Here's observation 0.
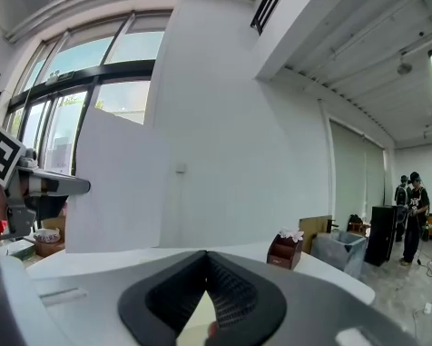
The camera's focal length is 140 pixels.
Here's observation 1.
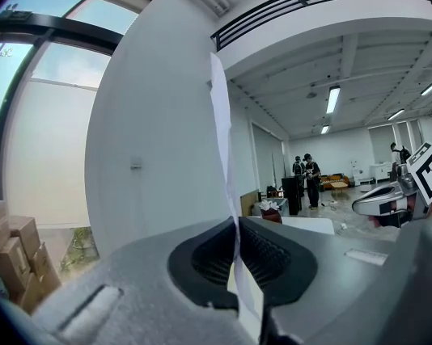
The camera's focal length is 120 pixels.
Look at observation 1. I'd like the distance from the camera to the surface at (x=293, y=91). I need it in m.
1.822 m
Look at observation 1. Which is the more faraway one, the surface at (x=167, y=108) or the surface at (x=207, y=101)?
the surface at (x=207, y=101)
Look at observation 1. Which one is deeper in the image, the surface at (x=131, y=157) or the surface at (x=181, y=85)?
the surface at (x=181, y=85)
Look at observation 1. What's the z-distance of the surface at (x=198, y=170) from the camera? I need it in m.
1.315 m
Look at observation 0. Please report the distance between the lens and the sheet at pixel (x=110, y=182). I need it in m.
0.229 m
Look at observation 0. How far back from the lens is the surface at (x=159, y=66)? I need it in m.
1.258 m
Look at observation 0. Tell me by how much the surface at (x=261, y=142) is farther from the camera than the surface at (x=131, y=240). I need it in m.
1.151 m
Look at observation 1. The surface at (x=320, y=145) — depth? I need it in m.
3.751 m
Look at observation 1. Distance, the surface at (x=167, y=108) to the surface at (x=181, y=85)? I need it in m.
0.372 m
